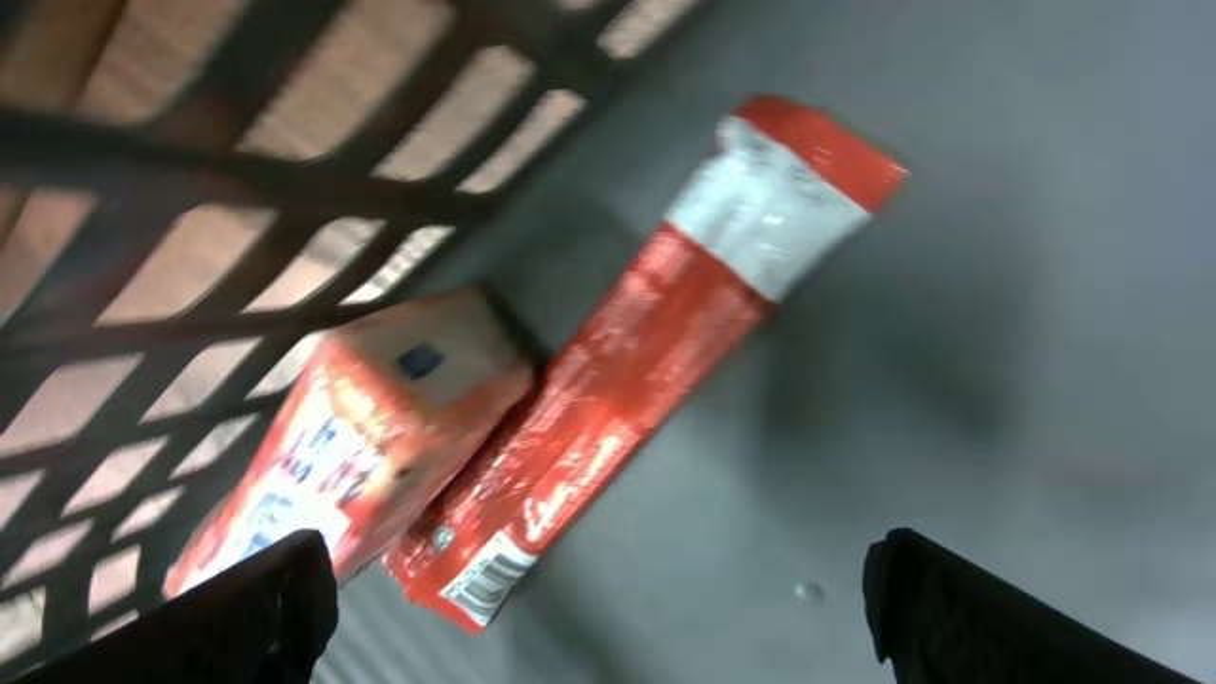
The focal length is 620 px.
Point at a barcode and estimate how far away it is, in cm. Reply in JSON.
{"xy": [500, 563], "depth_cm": 15.4}
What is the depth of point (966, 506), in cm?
13.2
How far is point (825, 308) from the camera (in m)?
0.130
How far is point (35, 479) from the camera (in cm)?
11.0
